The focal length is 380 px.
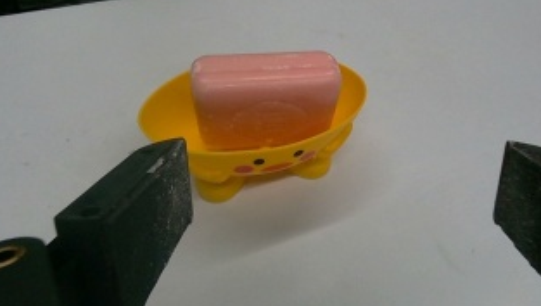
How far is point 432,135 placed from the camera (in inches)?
10.55

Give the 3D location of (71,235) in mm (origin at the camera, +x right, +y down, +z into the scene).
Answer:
(-33, 14, 66)

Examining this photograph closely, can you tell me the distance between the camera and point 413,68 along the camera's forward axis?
315 millimetres

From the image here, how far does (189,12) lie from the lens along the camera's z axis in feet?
1.172

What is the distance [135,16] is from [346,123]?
25.0 cm

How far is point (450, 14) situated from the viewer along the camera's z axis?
370mm

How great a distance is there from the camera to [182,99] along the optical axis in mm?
224

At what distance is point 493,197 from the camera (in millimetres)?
237

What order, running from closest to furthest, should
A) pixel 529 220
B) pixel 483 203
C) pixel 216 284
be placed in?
pixel 529 220
pixel 216 284
pixel 483 203

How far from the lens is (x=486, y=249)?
21.5 centimetres

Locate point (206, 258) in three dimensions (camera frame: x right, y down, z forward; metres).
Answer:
(-0.034, 0.058, 0.213)

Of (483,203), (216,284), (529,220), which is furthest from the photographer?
(483,203)

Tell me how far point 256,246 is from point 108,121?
140mm

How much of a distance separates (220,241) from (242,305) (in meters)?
0.038

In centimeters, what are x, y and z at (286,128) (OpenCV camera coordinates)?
(0.9, -1.4, 20.8)

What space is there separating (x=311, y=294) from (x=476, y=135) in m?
0.173

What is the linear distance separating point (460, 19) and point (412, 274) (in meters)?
0.284

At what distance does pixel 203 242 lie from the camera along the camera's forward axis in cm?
21.8

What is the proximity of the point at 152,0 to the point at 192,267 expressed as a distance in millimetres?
273

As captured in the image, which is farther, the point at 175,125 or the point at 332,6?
the point at 332,6

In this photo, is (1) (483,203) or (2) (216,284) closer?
(2) (216,284)

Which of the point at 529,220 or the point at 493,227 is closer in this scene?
the point at 529,220

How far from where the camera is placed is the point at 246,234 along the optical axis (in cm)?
22.2
